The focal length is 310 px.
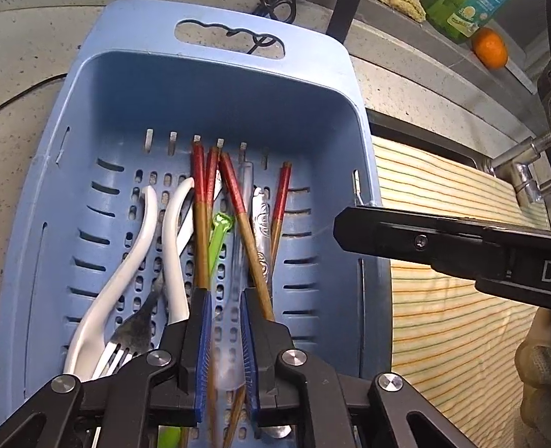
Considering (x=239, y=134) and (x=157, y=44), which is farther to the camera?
(x=239, y=134)

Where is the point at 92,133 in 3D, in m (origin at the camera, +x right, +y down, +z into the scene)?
(-0.115, -0.059, 0.168)

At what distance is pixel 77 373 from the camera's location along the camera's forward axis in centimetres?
13.0

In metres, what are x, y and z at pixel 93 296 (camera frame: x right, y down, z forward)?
(-0.111, 0.046, 0.165)

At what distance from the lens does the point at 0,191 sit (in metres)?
0.157

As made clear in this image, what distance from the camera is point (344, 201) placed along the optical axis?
191 millimetres

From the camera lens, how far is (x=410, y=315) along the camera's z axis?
22.7 cm

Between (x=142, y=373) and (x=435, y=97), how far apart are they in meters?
0.519

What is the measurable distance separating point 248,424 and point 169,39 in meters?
0.248

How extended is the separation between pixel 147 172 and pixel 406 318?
8.82 inches

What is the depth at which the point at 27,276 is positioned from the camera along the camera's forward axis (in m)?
0.101

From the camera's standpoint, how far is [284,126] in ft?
0.708

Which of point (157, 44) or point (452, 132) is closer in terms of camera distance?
point (157, 44)

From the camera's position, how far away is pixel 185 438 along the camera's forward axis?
0.155 metres

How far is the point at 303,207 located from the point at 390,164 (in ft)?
0.315

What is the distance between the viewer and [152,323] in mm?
172

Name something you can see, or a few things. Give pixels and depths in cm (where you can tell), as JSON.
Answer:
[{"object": "metal fork", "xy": [135, 326], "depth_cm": 16.6}, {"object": "orange", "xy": [491, 49]}, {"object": "blue slotted basket", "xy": [211, 92], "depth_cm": 18.2}, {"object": "striped cloth", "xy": [450, 285], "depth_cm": 25.7}, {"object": "engraved silver handle", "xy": [263, 234], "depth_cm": 21.7}, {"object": "green utensil", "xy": [219, 234], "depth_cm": 20.3}]

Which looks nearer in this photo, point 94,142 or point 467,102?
point 94,142
